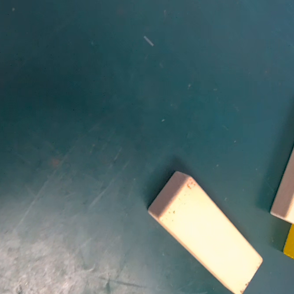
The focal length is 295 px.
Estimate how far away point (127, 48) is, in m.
0.150
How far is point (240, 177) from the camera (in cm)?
19.4
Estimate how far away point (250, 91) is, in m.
0.187
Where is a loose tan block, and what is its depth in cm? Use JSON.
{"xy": [205, 232], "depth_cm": 17.2}
